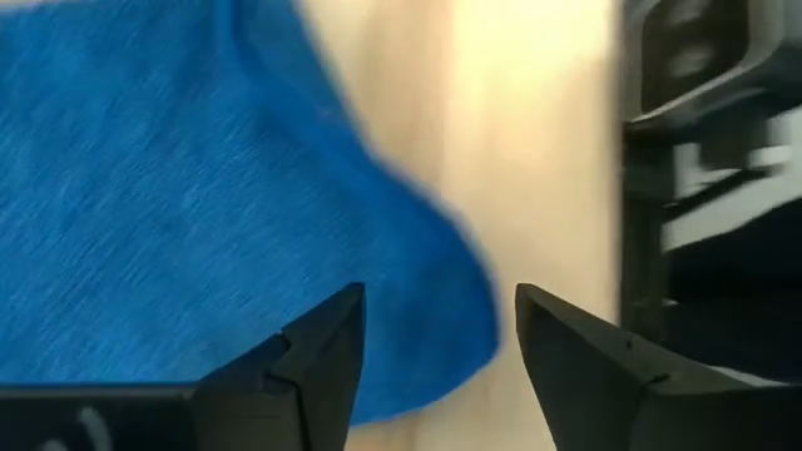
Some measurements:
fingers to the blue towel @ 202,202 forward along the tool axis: 1.8 centimetres
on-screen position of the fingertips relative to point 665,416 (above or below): above
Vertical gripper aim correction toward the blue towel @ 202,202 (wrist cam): up
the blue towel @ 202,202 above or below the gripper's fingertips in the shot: above
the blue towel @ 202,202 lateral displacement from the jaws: left: 7.0 centimetres
